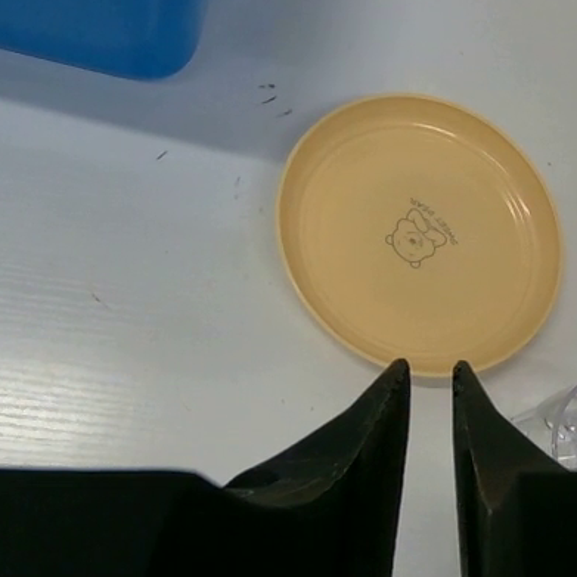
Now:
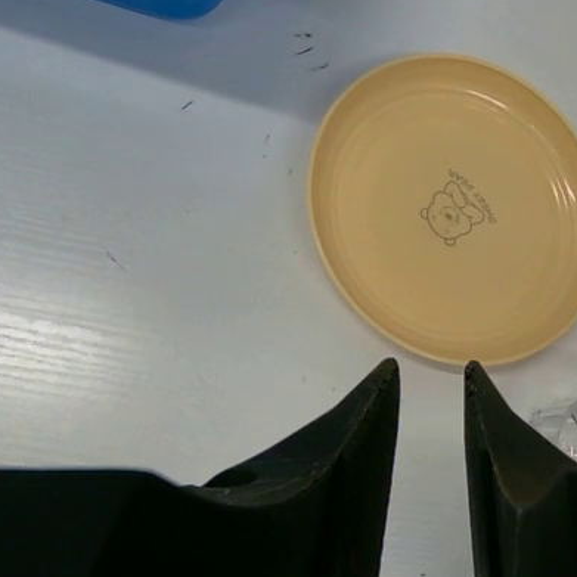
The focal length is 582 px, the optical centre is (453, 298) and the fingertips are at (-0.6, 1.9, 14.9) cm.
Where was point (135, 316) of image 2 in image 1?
[119, 351]
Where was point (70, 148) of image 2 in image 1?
[53, 200]
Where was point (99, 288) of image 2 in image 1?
[84, 327]
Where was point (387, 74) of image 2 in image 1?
[345, 115]
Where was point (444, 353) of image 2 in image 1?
[417, 367]
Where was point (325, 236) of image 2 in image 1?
[296, 267]
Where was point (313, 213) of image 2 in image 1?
[283, 246]
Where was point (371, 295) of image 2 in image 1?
[343, 318]
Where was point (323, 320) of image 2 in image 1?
[300, 345]
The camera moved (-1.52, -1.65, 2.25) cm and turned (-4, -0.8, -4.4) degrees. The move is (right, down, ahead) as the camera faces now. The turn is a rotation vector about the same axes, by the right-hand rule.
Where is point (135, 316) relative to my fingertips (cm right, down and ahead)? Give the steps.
In image 1: (119, 351)
Lens distortion: small
Corrected for the turn = (119, 351) rotated by (4, 0.8, 4.4) degrees = (129, 285)
Shift in y = 285 - 316 = -31 px
Pixels from centre = 285 - 298 = -13 px
Depth = (focal length * move down - pixels from centre * move ahead) / shift = (582 * (-1.65) - (-13) * 2.25) / (-31) = (-960.3 - (-29.25)) / (-31) = -931.05 / (-31) = 30.0 cm
Right of the camera ~ -16.6 cm
Down from the camera ~ 0.9 cm
From the fingertips = (right, down, depth) - fingertips = (-16.6, 0.9, 30.0) - (-0.6, 1.9, 14.9) = (-16.0, -1.0, 15.1) cm
Would the fingertips close on that exact spot? no
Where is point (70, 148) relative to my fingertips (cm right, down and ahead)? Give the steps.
In image 1: (53, 200)
Lens distortion: small
Corrected for the turn = (53, 200) rotated by (4, 0.8, 4.4) degrees = (69, 128)
Shift in y = 128 - 148 = -20 px
Pixels from centre = 128 - 298 = -170 px
Depth = (focal length * move down - pixels from centre * move ahead) / shift = (582 * (-1.65) - (-170) * 2.25) / (-20) = (-960.3 - (-382.5)) / (-20) = -577.8 / (-20) = 28.9 cm
Right of the camera ~ -19.3 cm
Down from the camera ~ -7.6 cm
From the fingertips = (right, down, depth) - fingertips = (-19.3, -7.6, 28.9) - (-0.6, 1.9, 14.9) = (-18.7, -9.5, 14.0) cm
Would the fingertips close on that exact spot? no
